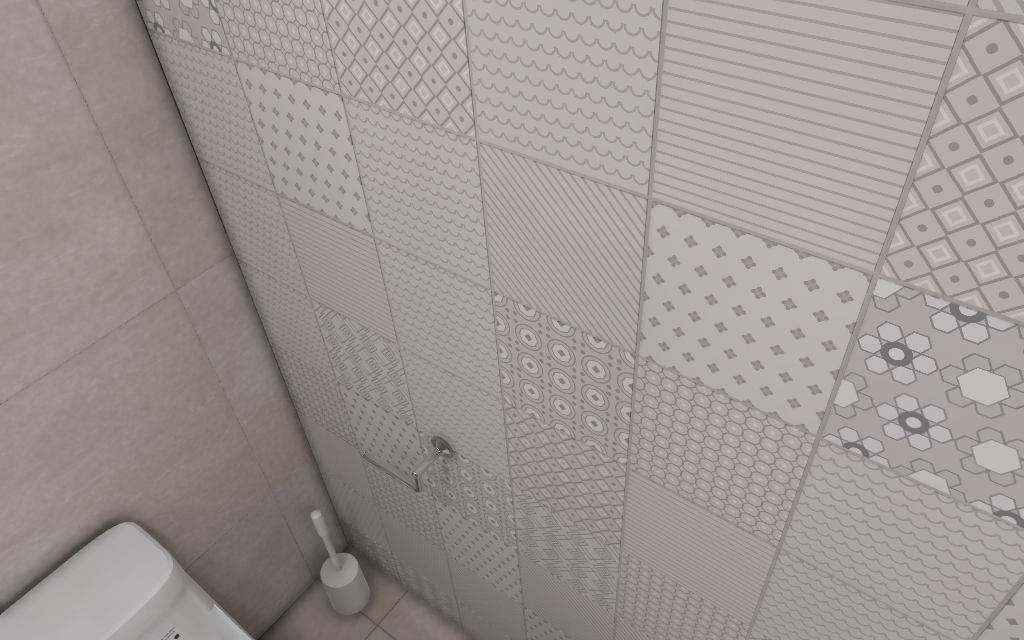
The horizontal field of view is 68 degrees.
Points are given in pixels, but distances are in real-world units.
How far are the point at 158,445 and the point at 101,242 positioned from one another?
42.2 centimetres

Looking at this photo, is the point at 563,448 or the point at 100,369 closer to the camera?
the point at 563,448

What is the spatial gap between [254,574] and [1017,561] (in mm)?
1554

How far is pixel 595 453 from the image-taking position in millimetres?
1015

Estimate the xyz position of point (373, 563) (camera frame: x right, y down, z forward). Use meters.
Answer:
(-0.367, 0.646, 1.998)

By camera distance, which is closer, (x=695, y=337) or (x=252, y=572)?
(x=695, y=337)

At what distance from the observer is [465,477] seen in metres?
1.318

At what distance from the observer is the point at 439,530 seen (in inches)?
61.04

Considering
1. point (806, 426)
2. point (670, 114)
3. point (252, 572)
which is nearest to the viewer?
point (670, 114)

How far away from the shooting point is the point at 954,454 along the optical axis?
66.0cm

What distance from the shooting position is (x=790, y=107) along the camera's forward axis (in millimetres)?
566

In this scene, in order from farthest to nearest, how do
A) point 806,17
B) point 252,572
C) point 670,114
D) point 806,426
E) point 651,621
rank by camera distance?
1. point 252,572
2. point 651,621
3. point 806,426
4. point 670,114
5. point 806,17

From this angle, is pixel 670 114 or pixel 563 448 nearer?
pixel 670 114

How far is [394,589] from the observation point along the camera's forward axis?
1.945 metres

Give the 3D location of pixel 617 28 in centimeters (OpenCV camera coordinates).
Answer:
(8.6, -23.8, 61.6)

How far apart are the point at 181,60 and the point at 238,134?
0.410 ft

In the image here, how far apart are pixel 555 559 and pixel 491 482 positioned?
0.177 m

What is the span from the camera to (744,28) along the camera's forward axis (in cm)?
55.2

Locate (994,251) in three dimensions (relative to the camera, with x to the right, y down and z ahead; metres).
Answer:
(0.344, -0.049, 0.537)

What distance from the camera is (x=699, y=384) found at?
0.810m

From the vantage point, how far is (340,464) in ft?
5.535

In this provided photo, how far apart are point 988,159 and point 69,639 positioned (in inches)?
54.06

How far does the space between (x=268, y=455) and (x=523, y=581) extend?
62.3cm
